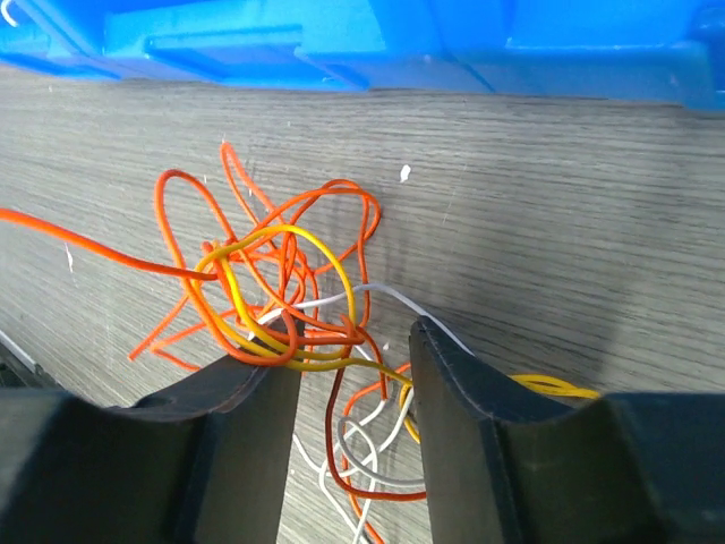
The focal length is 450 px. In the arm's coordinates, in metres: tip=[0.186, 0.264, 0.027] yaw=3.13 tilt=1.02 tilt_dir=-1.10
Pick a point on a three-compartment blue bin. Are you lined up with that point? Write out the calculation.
Three-compartment blue bin: at (632, 50)
Going straight down, the gripper lands at: (380, 320)
Offset right in the image ≈ 0.083 m
Offset up in the image ≈ 0.054 m
Image right, in the arm's axes = (cos(yaw), sin(yaw)) = (cos(3.13), sin(3.13)) = (-1.000, 0.012)
Image up, in the arm's axes = (-sin(yaw), cos(yaw)) = (-0.012, -1.000)
Move = offset right * image right + offset up * image up = 0.083 * (-1.000, 0.012) + 0.054 * (-0.012, -1.000) = (-0.084, -0.053) m
Target = tip + move = (0.186, 0.264) + (-0.084, -0.053) = (0.102, 0.211) m
Length of the move = sqrt((-0.084)^2 + (-0.053)^2) = 0.099 m
Lined up (within 0.02 m)? 0.099 >= 0.02, so no
